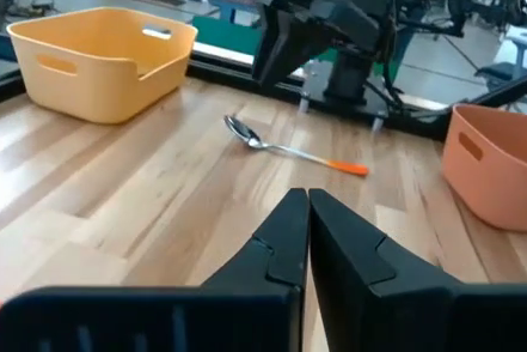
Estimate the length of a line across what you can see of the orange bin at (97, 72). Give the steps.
Physical size: about 20.5 cm
Opposite edges: (25, 79), (191, 50)
Size in pixels = sqrt((191 - 25)^2 + (79 - 50)^2) = 169 px
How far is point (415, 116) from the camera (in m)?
0.549
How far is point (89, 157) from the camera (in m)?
0.359
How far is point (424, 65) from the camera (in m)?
4.009
